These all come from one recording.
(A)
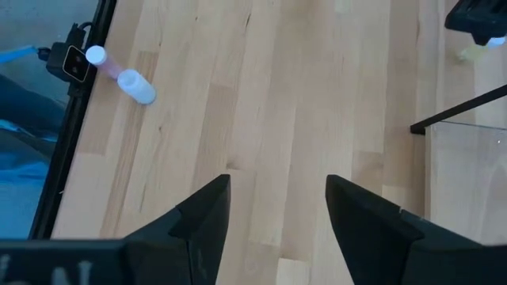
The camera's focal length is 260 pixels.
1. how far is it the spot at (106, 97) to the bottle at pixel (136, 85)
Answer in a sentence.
In the real scene, the spot at (106, 97) and the bottle at pixel (136, 85) are separated by 0.092m, point to point.
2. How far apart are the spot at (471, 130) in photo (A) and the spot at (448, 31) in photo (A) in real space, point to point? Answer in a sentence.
In the real scene, the spot at (471, 130) in photo (A) and the spot at (448, 31) in photo (A) are separated by 0.193m, point to point.
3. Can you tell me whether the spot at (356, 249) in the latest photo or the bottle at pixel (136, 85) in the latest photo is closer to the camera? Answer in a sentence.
Comparing the spot at (356, 249) in the latest photo with the bottle at pixel (136, 85) in the latest photo, the nearer to the camera is the spot at (356, 249) in the latest photo.
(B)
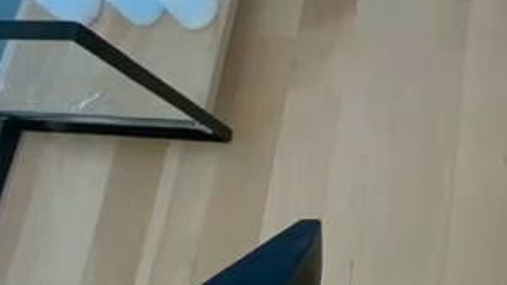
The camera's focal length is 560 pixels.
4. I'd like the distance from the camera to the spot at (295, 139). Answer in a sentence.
From where the picture was taken, the spot at (295, 139) is about 0.444m away.
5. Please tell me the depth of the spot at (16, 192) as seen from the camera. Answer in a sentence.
The picture puts the spot at (16, 192) at a depth of 0.530m.
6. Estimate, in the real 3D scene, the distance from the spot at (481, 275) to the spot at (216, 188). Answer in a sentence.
A straight line from the spot at (481, 275) to the spot at (216, 188) would be 0.214m long.
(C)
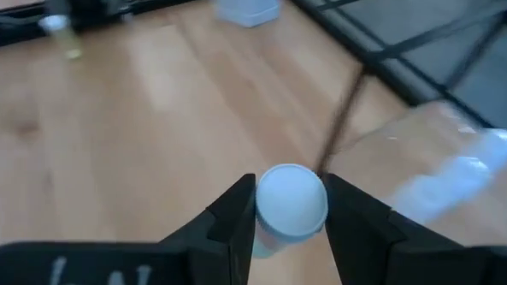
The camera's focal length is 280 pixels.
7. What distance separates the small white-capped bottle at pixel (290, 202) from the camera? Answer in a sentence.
The distance between the lens and the small white-capped bottle at pixel (290, 202) is 0.095m.
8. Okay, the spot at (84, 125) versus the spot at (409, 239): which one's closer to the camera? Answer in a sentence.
Comparing how far the spot at (84, 125) and the spot at (409, 239) are from the camera, the nearer is the spot at (409, 239).
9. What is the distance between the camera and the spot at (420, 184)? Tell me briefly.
The depth of the spot at (420, 184) is 0.226m.
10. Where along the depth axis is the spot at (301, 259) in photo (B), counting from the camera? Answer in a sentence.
Relative to the camera, the spot at (301, 259) in photo (B) sits at a depth of 0.087m.
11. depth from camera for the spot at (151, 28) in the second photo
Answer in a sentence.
Along the camera's viewing axis, the spot at (151, 28) in the second photo is 0.471m out.
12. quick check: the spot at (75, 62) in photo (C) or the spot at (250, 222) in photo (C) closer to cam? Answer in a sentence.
Comparing the spot at (75, 62) in photo (C) and the spot at (250, 222) in photo (C), the smaller distance from the camera belongs to the spot at (250, 222) in photo (C).
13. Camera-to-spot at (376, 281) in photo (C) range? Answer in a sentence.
In camera coordinates, the spot at (376, 281) in photo (C) has a depth of 0.066m.
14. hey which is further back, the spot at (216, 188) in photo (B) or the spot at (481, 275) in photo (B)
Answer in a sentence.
Looking at the spot at (216, 188) in photo (B) and the spot at (481, 275) in photo (B), the one further back is the spot at (216, 188) in photo (B).
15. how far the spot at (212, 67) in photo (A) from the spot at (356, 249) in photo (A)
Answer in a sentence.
The spot at (356, 249) in photo (A) lies at a distance from the spot at (212, 67) in photo (A) of about 0.385m.
